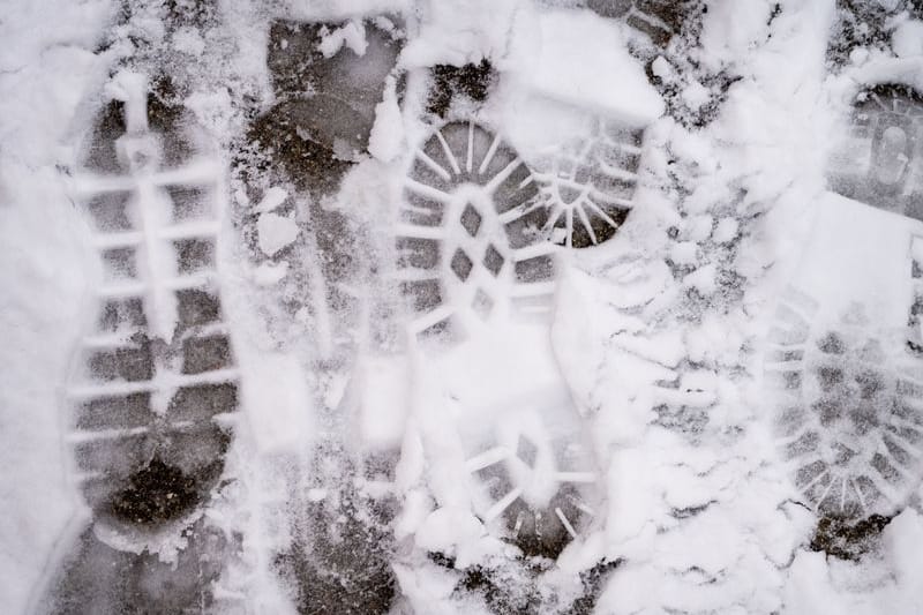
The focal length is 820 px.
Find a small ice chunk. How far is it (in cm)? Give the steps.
Position in the image: (387, 127)
Opposite edges: (383, 162), (391, 77)
Size in the image = sqrt((391 - 383)^2 + (162 - 77)^2) = 85 px
Actual size ≈ 5.7 cm
Depth = focal length * actual size / size in the image = 820 * 5.7 / 85 = 55.0 cm
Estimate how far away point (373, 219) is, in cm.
56.0
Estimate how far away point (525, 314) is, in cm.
56.0
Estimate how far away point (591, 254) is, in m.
0.560
